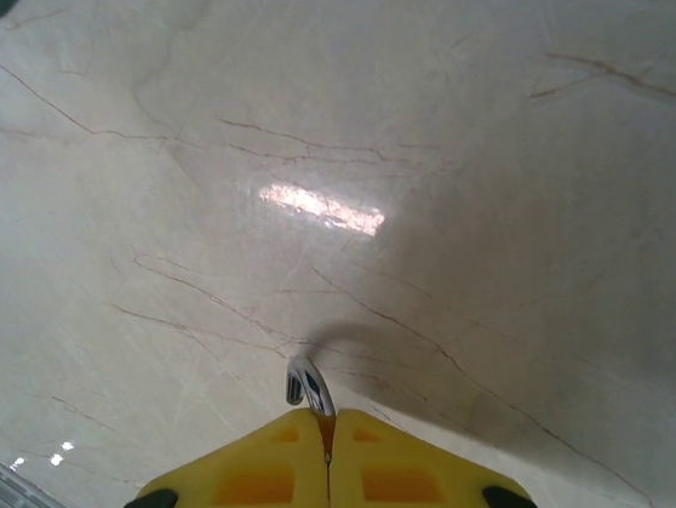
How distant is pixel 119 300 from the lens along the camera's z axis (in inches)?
4.97

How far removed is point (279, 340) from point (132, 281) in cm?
4.4

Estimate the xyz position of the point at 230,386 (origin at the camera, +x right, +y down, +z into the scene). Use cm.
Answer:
(-2.8, 3.4, 12.2)

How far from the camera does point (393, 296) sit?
0.087 metres

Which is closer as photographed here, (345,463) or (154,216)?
(345,463)

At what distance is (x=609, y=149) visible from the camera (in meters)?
0.062

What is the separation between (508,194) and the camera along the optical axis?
70 millimetres

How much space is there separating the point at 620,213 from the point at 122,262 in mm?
106

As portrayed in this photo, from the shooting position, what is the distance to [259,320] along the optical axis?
10.5 centimetres

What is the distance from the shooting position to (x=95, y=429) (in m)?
0.173

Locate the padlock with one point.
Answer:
(310, 387)

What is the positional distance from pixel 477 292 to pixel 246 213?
45 mm

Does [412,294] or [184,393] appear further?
[184,393]

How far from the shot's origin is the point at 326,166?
8.1 cm

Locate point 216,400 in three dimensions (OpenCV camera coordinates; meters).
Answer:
(-0.033, 0.040, 0.128)

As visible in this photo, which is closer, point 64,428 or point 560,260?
point 560,260

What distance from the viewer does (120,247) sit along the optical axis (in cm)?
11.6
